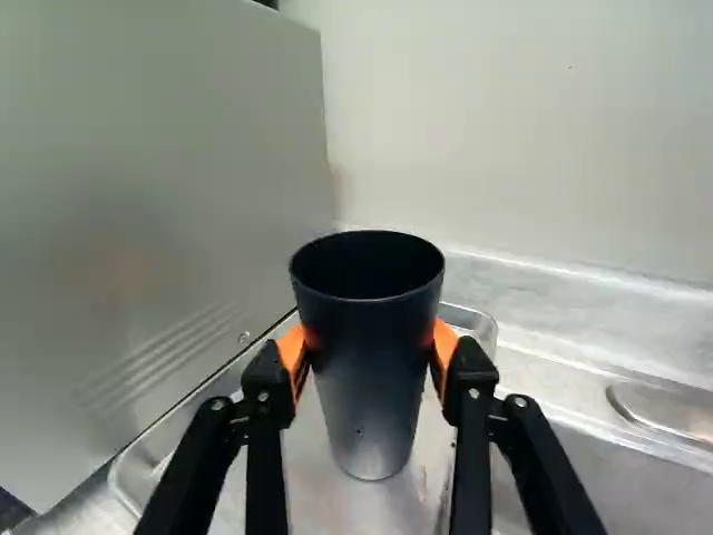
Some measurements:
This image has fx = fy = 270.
Let me know the depth of the metal tray seen at x=306, y=461. Use a full sentence.
From the look of it, the metal tray seen at x=306, y=461 is 0.207m from the camera.
Find the depth of the point at x=298, y=55. Use a full sentence.
In camera coordinates, the point at x=298, y=55 has a depth of 0.252m.
What depth would a depth sensor at the camera report for the point at x=391, y=252? Use a full sentence.
Relative to the camera, the point at x=391, y=252 sits at a depth of 0.180m.
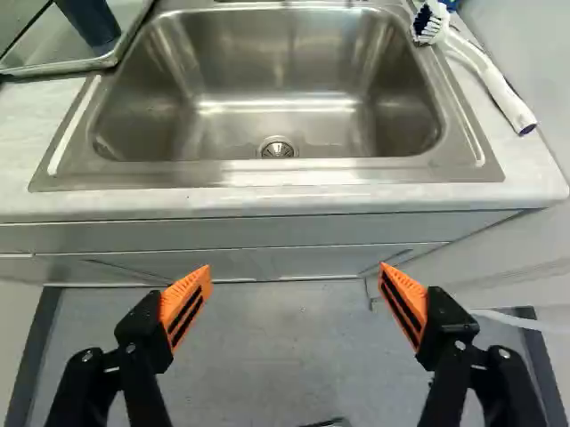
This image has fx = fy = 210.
Let me know the depth of the empty sink seen at x=277, y=98. Use a full sentence.
From the look of it, the empty sink seen at x=277, y=98 is 0.592m from the camera.
Find the depth of the point at x=455, y=170. Use a full sentence.
In camera coordinates, the point at x=455, y=170 has a depth of 0.280m.
What depth would a depth sensor at the camera report for the point at x=155, y=169? Use a full sentence.
Relative to the camera, the point at x=155, y=169 sits at a depth of 0.280m.
